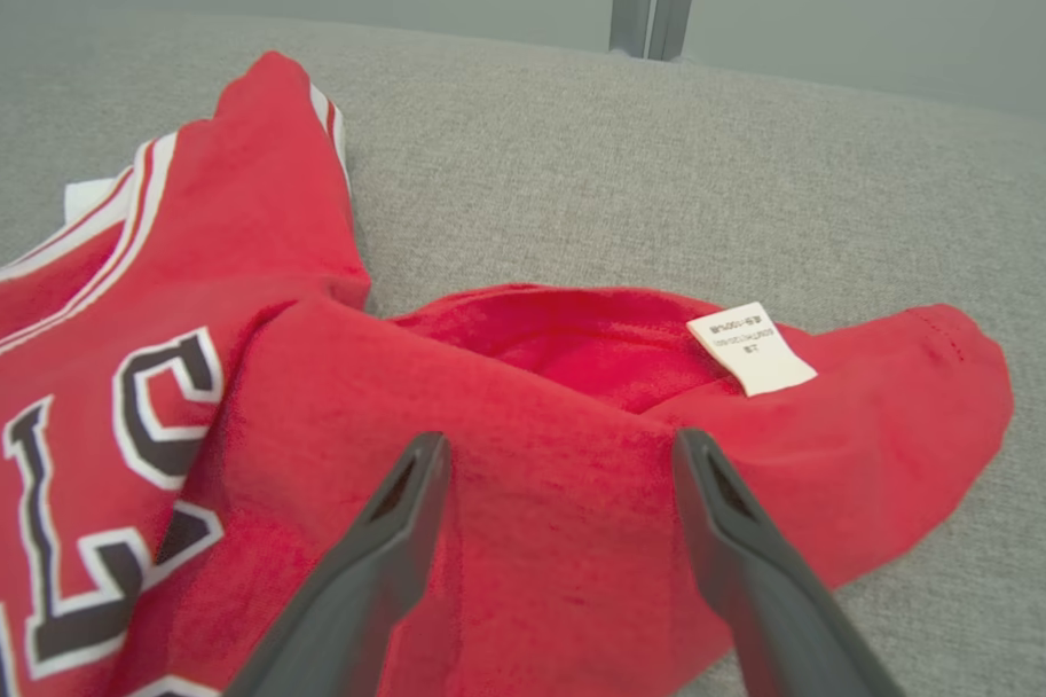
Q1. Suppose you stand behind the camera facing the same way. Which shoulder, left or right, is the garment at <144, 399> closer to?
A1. left

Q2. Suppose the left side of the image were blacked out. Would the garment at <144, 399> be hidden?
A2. yes

